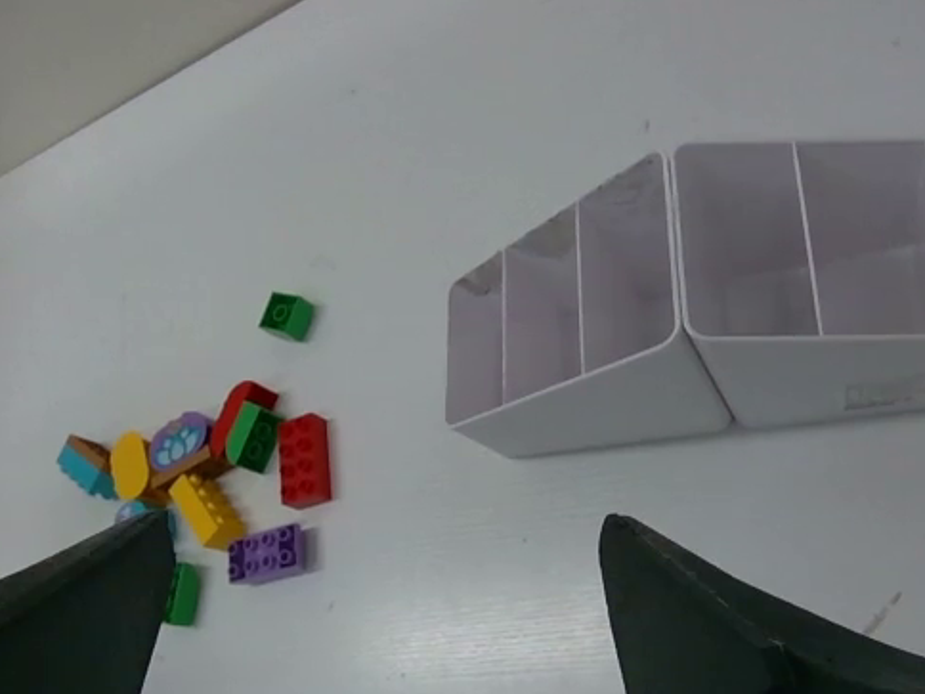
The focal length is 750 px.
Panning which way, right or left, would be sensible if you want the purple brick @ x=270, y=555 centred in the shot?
left

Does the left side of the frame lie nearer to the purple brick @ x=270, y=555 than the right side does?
yes

